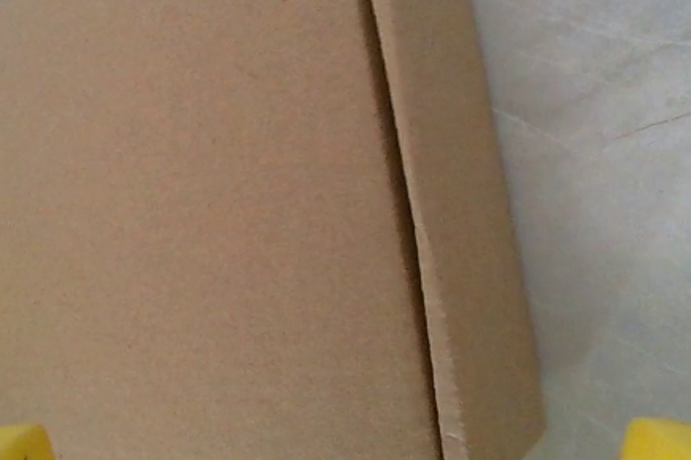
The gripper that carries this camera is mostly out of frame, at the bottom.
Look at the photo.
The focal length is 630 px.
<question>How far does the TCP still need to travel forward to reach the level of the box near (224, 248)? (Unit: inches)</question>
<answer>The box near (224, 248) is 1.9 in ahead.</answer>
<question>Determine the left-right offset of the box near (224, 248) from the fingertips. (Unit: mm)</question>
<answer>Best guess: 23 mm left.</answer>
